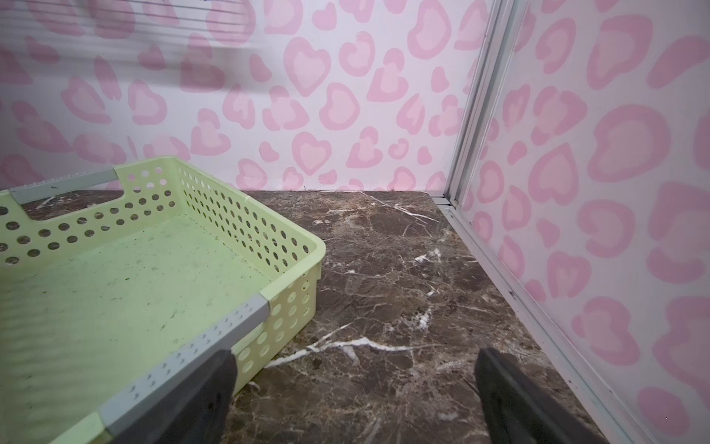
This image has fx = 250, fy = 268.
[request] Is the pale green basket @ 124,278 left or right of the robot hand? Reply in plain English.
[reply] Compared with the jaws, the pale green basket @ 124,278 is off to the left.
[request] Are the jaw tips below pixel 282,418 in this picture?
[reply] No.
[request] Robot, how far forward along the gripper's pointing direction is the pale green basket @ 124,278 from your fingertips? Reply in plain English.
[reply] The axial distance from the jaws to the pale green basket @ 124,278 is 150 mm.
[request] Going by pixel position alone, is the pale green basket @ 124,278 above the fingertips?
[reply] Yes.
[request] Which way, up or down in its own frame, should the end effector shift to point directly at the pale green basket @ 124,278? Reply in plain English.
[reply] In the gripper's frame, pointing straight at the pale green basket @ 124,278 requires the gripper to move down.
